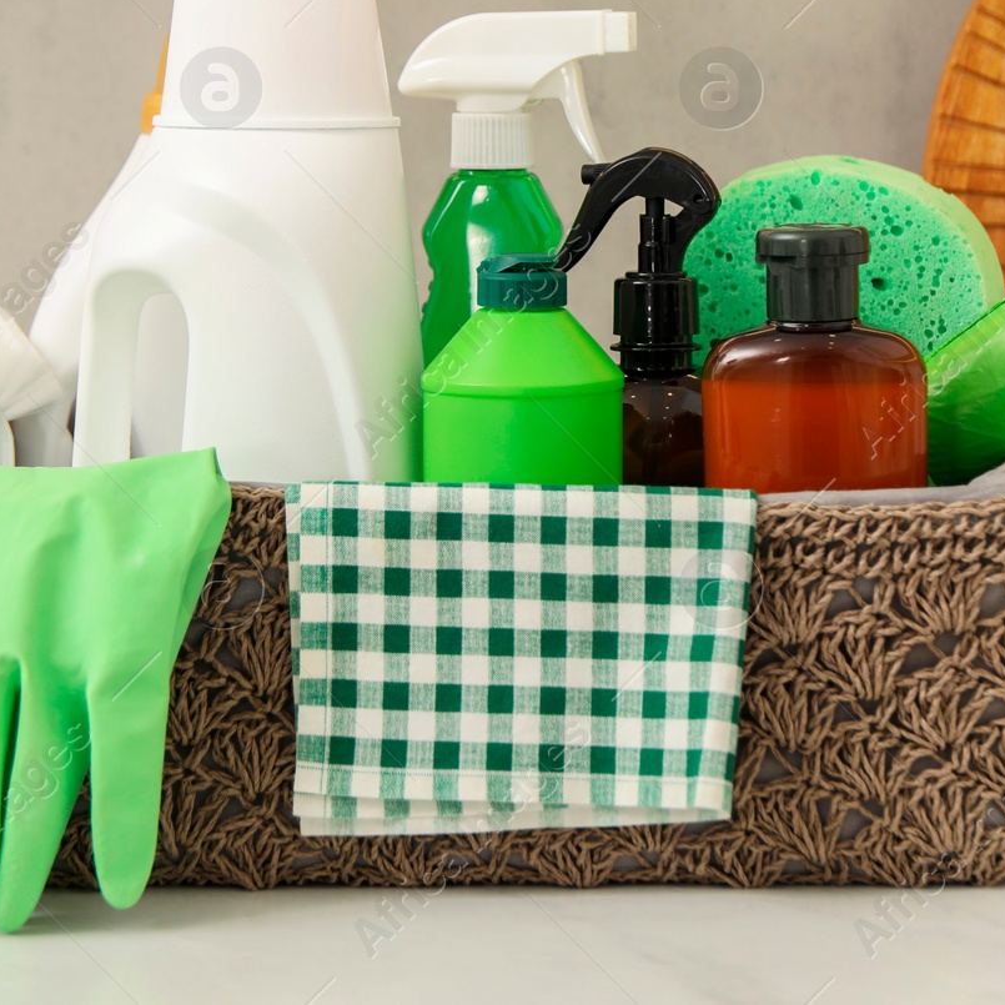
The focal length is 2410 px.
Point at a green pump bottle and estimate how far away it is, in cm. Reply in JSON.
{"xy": [501, 139], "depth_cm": 89.6}
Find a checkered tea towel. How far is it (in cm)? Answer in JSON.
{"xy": [514, 654], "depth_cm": 78.4}
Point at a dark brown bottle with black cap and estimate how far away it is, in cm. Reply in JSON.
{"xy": [652, 308], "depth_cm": 85.9}
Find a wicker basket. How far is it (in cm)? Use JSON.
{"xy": [818, 724], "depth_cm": 78.1}
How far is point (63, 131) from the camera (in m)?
1.118
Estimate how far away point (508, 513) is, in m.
0.779
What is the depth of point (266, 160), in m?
0.830
